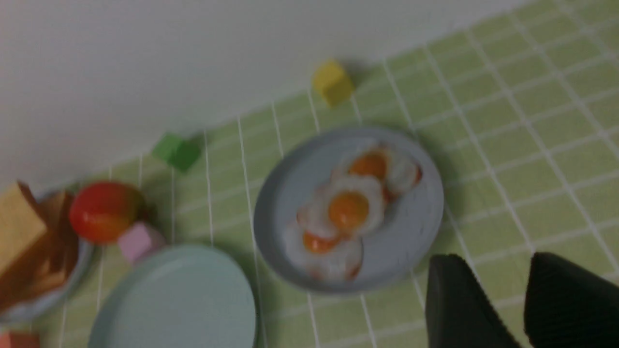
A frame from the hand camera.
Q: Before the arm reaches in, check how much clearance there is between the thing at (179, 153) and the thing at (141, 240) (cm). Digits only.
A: 8.7
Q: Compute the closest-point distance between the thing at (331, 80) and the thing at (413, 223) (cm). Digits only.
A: 4.9
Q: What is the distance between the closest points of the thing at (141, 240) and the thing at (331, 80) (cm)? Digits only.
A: 25.5
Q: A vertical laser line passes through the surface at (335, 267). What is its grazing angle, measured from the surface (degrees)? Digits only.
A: 86
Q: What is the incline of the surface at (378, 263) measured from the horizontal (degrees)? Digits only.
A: 3
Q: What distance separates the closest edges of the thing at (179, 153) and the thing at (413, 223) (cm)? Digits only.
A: 14.2
